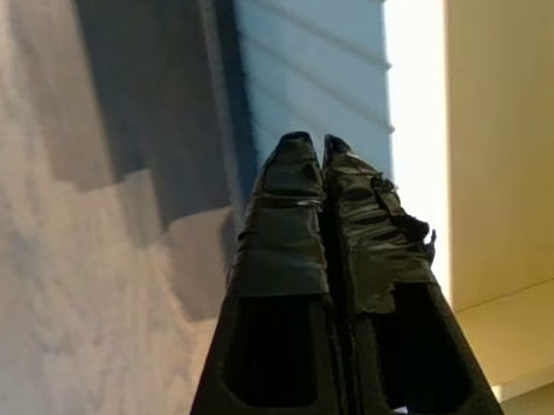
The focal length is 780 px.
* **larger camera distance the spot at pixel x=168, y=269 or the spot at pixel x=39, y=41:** the spot at pixel x=168, y=269
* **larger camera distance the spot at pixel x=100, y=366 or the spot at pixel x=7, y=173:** the spot at pixel x=100, y=366
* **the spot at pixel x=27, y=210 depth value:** 65 cm
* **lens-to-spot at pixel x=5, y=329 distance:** 69 cm
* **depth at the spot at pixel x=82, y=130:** 64 cm
